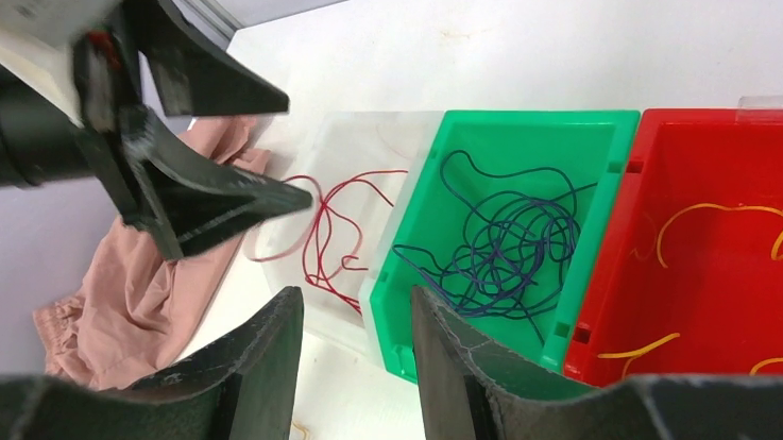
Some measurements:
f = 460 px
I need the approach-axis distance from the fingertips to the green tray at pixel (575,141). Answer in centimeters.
13.5 cm.
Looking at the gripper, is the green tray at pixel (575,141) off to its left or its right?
Confirmed: right.
